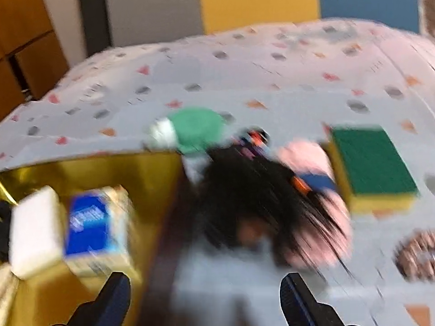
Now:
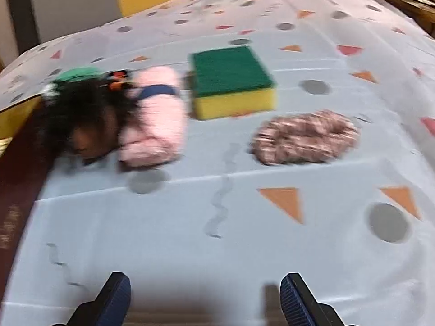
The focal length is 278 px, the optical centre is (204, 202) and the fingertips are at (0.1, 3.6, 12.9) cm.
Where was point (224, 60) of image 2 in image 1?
[370, 149]
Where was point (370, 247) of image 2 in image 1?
out of view
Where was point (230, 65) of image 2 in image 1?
[377, 158]
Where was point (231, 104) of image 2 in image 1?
[376, 204]
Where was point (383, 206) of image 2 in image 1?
out of view
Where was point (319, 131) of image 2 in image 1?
out of view
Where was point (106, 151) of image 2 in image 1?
[260, 237]
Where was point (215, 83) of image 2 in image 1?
[367, 180]
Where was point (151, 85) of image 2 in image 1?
[311, 174]
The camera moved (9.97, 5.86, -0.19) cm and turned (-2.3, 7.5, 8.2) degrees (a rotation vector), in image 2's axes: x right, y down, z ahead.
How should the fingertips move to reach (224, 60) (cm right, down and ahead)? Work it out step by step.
Match in image 1: (370, 149)
Lens distortion: too large to triangulate
Depth by eye ~ 25.4 cm
Right of the camera ~ 2.0 cm
Down from the camera ~ -14.4 cm
From the fingertips = (right, down, depth) - fingertips = (2.0, -14.4, 25.4) - (0.1, 3.6, 12.9) = (1.9, -18.0, 12.5) cm
If I closed now, would that point be between the fingertips? no
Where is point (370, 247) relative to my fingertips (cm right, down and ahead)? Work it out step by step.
Match in image 1: out of view, so can't triangulate
Depth by eye ~ 13.7 cm
Right of the camera ~ 9.5 cm
Down from the camera ~ 2.5 cm
From the fingertips = (right, down, depth) - fingertips = (9.5, 2.5, 13.7) - (0.1, 3.6, 12.9) = (9.4, -1.1, 0.8) cm
If I closed now, would that point be between the fingertips? no
